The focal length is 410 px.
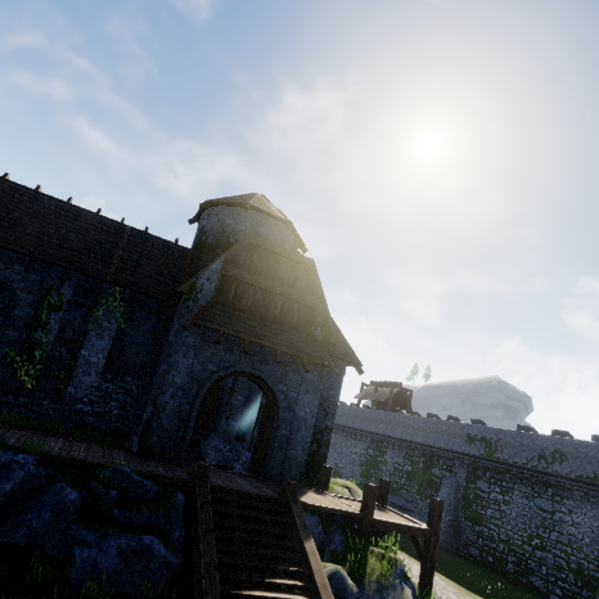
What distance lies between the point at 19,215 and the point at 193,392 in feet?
33.5

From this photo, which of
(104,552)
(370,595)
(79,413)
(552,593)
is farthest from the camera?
(552,593)

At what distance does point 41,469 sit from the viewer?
361 inches

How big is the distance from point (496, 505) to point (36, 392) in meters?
33.4

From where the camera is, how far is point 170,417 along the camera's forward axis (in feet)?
45.9

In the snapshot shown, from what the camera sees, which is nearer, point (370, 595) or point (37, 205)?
point (370, 595)

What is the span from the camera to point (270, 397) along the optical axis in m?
15.9

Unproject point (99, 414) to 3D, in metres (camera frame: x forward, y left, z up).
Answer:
(15.46, 7.88, -4.54)

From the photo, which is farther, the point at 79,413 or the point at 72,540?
the point at 79,413

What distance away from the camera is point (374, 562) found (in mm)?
12257

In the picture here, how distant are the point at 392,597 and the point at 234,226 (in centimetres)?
1576

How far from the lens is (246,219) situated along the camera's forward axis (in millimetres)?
20306

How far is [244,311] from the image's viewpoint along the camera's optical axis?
15844 millimetres

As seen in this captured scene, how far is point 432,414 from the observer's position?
46719mm

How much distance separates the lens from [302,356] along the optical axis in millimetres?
15875

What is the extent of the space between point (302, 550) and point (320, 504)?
2.60 metres

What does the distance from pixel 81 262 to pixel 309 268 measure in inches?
367

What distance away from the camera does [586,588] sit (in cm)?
2633

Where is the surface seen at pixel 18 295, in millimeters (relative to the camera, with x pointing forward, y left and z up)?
(15018, 10854, 151)

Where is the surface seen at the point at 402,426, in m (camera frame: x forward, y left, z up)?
(43.91, -10.65, -13.38)

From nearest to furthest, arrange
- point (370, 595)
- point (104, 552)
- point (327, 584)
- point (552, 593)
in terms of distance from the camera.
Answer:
point (104, 552) < point (327, 584) < point (370, 595) < point (552, 593)

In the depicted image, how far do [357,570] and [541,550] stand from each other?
24.6 meters

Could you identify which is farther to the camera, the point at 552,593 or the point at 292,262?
the point at 552,593
